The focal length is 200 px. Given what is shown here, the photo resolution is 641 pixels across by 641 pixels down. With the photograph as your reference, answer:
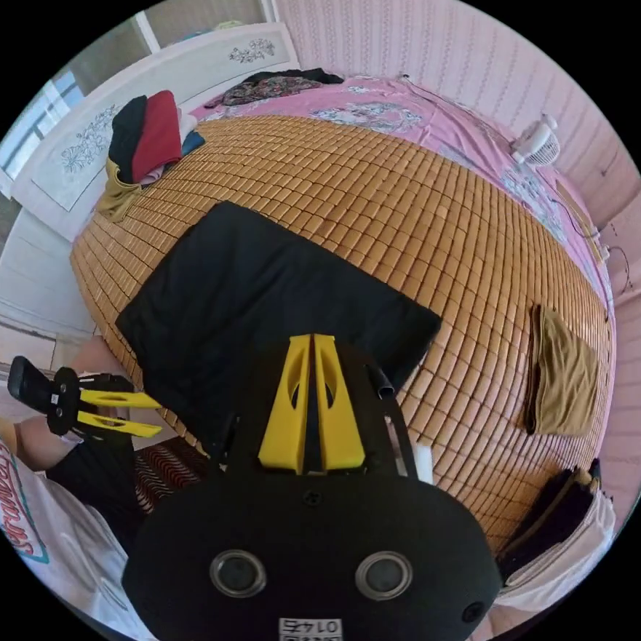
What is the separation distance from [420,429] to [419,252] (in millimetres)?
284

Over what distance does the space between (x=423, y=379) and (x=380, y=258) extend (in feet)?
0.657

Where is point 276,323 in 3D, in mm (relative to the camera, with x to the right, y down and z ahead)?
(-64, 4, 294)

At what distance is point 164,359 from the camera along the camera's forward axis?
28.4 cm

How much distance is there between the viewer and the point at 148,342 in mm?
295

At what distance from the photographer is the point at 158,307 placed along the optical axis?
313 mm

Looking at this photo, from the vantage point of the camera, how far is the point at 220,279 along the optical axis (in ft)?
1.049

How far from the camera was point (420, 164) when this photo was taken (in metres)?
0.400

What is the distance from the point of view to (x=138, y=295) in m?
0.324

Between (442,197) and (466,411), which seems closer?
(466,411)

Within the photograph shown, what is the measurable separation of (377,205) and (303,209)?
142mm

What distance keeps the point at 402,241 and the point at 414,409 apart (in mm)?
274

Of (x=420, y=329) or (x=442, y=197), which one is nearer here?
(x=420, y=329)

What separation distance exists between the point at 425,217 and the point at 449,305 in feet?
0.601

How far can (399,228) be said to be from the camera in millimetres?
341

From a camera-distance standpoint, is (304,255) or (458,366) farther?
(304,255)

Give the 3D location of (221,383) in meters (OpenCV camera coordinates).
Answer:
(-0.147, 0.091, 0.271)

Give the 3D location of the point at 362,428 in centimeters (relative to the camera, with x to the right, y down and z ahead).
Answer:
(1.5, 3.8, 6.5)

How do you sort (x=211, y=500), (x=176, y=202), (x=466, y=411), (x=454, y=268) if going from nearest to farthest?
(x=211, y=500)
(x=466, y=411)
(x=454, y=268)
(x=176, y=202)

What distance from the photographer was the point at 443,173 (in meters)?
0.388

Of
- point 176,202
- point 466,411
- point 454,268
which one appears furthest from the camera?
point 176,202

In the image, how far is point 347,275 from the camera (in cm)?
31.1

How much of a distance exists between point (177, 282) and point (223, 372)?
200mm
